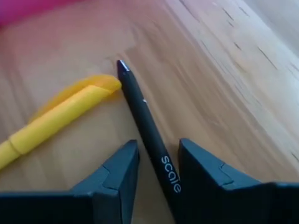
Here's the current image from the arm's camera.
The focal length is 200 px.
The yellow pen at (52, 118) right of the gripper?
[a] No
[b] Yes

[a] No

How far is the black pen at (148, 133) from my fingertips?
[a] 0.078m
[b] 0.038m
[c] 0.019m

[c] 0.019m

